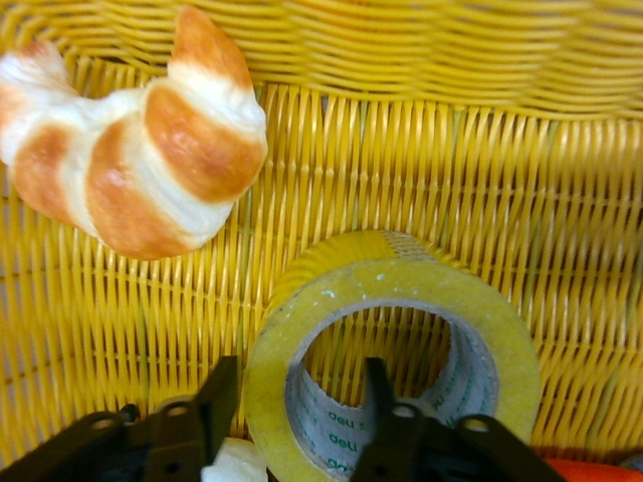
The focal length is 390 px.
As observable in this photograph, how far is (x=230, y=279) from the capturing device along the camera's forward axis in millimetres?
186

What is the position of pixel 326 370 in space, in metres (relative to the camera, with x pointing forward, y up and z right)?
(0.194, -0.062, 0.001)

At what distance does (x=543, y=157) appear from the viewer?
0.17 m

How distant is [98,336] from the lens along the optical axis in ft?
0.63

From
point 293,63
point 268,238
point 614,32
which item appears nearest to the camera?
point 614,32

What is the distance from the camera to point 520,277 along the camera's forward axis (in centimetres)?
18.3

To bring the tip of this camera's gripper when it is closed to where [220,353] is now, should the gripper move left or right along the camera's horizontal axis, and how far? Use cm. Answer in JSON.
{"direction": "left", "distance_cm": 4.2}

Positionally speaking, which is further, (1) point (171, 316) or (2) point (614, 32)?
(1) point (171, 316)

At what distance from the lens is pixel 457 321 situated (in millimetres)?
137

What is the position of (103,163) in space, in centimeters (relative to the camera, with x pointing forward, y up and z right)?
(12.8, 2.7, -7.3)

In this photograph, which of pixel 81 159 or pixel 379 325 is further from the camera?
pixel 379 325

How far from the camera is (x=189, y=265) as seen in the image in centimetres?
18.4

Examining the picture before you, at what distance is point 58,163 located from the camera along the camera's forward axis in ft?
0.43

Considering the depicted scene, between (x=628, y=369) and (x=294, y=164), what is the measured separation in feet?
0.62

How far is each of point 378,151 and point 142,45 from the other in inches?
4.13

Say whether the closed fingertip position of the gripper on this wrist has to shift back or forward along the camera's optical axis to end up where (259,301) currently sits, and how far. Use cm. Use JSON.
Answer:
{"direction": "forward", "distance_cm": 2.3}

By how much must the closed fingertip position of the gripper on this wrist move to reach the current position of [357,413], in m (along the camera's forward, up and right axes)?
(0.030, -0.022, 0.027)

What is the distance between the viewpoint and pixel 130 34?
0.484ft

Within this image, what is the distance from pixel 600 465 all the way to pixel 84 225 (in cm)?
25.5

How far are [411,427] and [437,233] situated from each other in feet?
0.32

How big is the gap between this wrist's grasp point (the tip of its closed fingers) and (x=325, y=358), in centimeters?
3.1

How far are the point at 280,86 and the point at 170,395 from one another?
16.1 centimetres

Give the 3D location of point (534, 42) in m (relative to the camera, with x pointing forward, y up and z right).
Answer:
(0.131, 0.069, 0.071)

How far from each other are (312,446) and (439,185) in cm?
12.5

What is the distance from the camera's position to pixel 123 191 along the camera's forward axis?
12.9 centimetres

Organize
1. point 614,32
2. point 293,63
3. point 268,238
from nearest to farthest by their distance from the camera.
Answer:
1. point 614,32
2. point 293,63
3. point 268,238

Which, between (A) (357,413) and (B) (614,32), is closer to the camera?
(B) (614,32)
